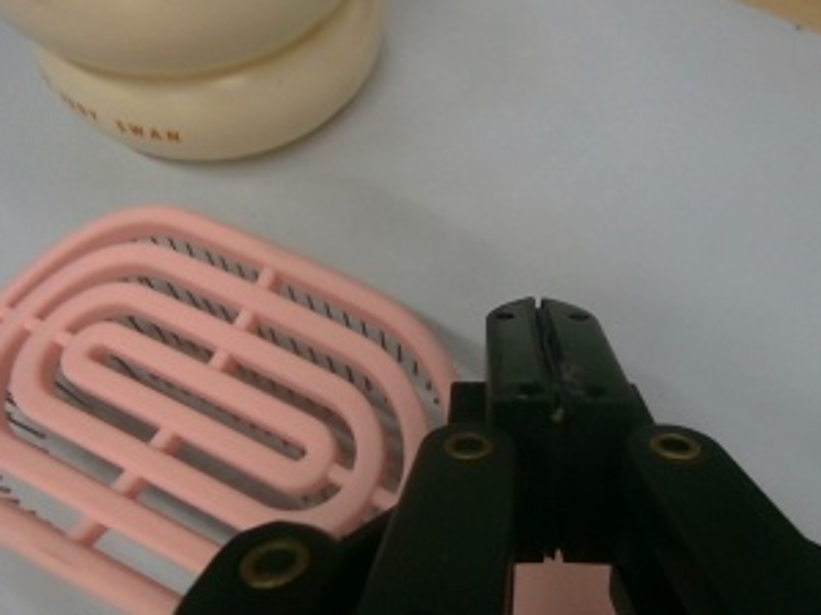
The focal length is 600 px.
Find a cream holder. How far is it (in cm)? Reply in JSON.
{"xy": [229, 113], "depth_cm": 16.0}
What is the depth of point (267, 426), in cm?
11.8
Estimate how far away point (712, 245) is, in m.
0.18
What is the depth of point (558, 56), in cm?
20.8
